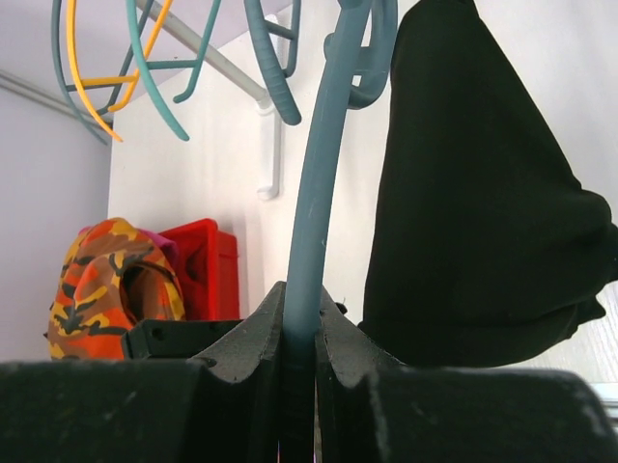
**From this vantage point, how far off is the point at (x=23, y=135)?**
~86.4 centimeters

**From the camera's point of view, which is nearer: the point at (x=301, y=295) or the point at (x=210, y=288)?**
the point at (x=301, y=295)

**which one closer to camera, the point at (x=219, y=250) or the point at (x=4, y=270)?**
the point at (x=219, y=250)

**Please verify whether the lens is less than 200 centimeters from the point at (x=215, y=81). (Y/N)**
Y

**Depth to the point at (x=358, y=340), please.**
~8.7 centimeters

